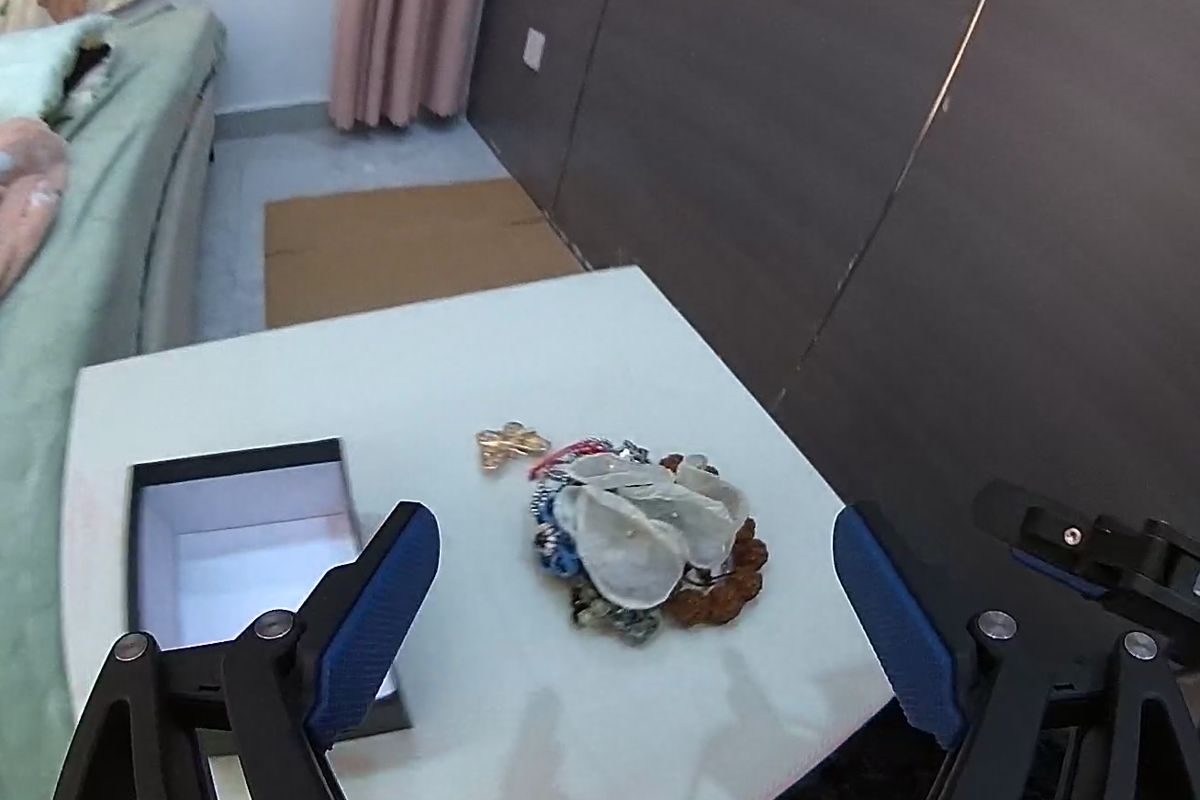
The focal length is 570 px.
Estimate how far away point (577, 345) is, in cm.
37.9
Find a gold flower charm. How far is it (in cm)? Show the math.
Position in the image: (502, 444)
Opposite edges: (480, 453), (538, 433)
Apparent size = sqrt((538 - 480)**2 + (453 - 433)**2) = 61 px
True size ~ 3.5 cm
Depth = focal length * true size / apparent size = 570 * 3.5 / 61 = 32.7 cm
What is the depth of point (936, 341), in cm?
59.8
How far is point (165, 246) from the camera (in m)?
0.582
